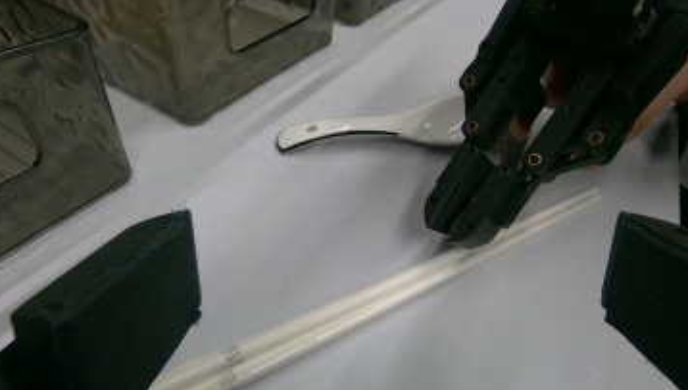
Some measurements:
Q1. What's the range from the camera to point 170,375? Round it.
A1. Maybe 15 centimetres.

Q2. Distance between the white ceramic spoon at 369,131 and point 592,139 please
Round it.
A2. Just about 12 centimetres.

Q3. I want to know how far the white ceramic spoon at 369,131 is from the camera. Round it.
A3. 24 centimetres.

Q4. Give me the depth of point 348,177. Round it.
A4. Roughly 23 centimetres.

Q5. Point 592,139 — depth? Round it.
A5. Around 15 centimetres.

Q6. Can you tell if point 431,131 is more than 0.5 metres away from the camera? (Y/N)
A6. N

